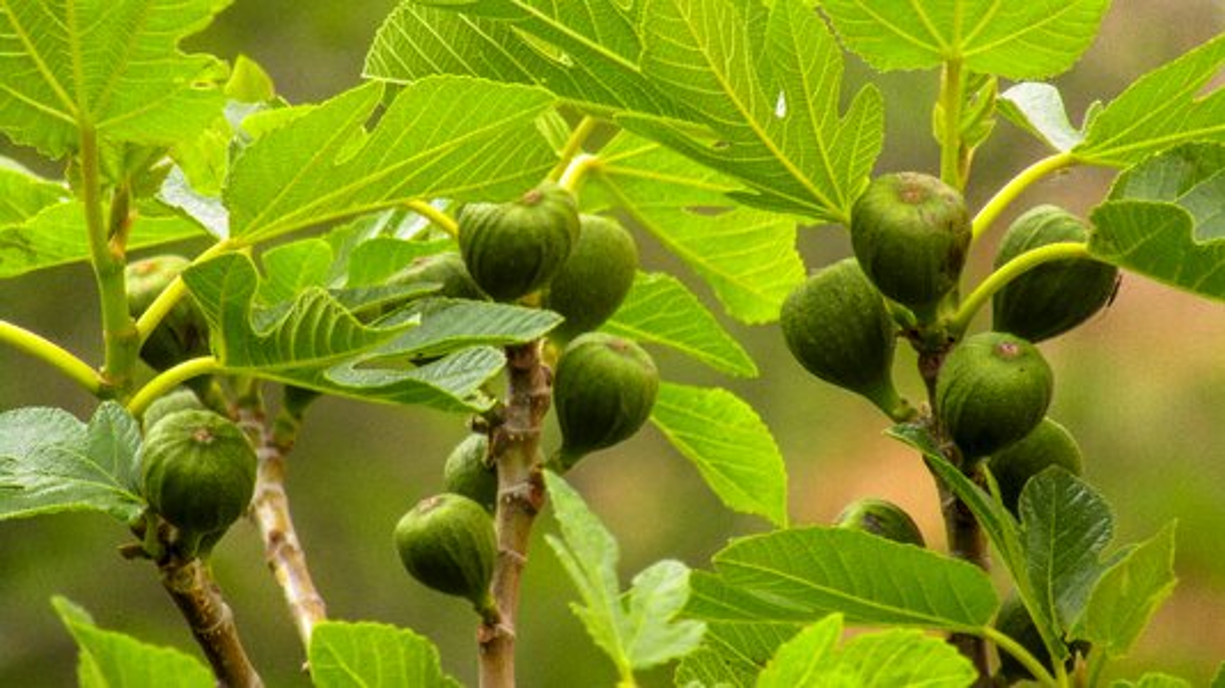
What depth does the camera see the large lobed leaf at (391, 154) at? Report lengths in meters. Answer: 0.963 m.
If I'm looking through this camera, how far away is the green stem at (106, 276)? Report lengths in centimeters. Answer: 97.5 cm.
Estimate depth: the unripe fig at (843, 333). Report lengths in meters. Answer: 1.001 m.
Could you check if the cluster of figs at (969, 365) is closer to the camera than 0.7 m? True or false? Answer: False.
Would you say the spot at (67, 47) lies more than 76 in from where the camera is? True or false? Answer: False.
